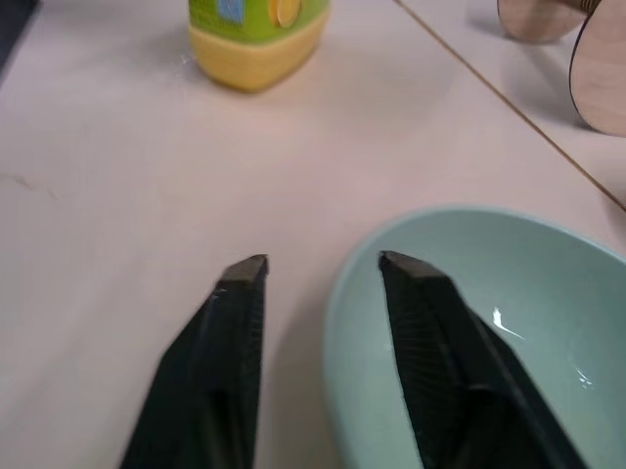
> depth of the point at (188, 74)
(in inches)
10.6
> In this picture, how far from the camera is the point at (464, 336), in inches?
2.5
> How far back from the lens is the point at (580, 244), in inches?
5.6
